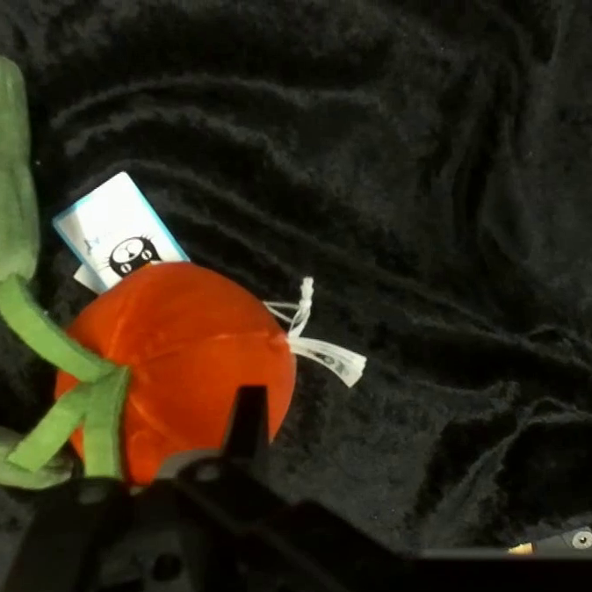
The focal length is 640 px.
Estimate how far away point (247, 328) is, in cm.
19.5
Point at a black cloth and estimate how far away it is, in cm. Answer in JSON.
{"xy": [559, 181], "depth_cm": 23.4}
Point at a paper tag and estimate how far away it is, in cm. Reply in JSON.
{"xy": [113, 231], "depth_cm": 23.1}
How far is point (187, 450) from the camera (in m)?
0.185
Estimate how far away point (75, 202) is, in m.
0.228
